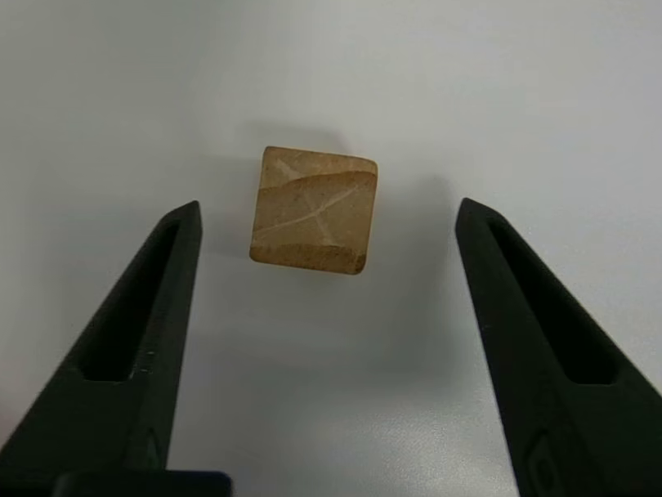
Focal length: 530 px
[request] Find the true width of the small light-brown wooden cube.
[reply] ~0.024 meters
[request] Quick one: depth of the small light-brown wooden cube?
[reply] ~0.111 meters
